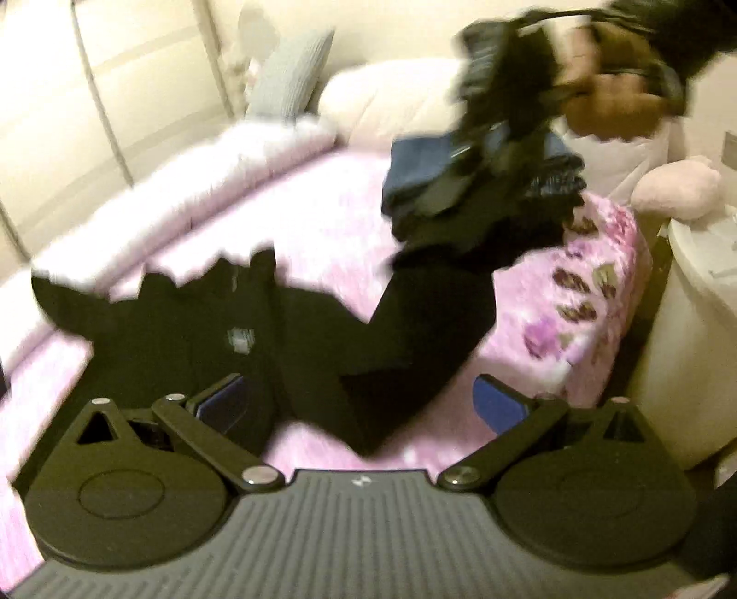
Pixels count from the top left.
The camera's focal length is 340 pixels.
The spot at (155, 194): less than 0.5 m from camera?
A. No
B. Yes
A
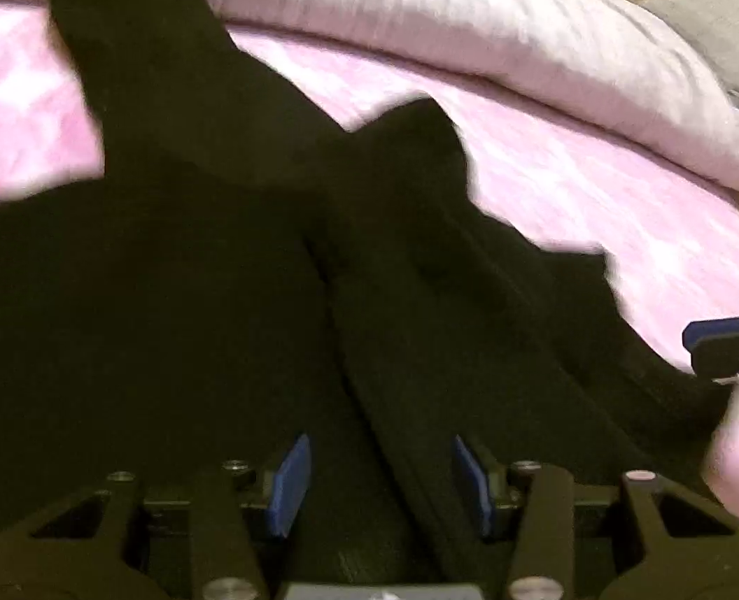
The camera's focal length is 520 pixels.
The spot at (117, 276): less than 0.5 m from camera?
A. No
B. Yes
B
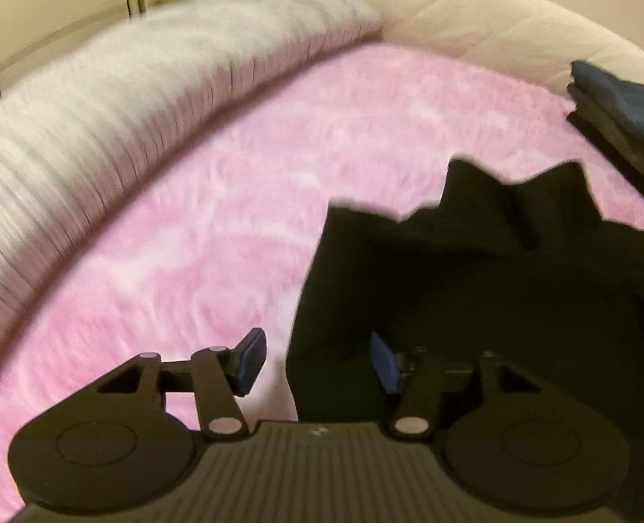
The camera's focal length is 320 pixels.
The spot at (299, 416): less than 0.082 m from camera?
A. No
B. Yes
A
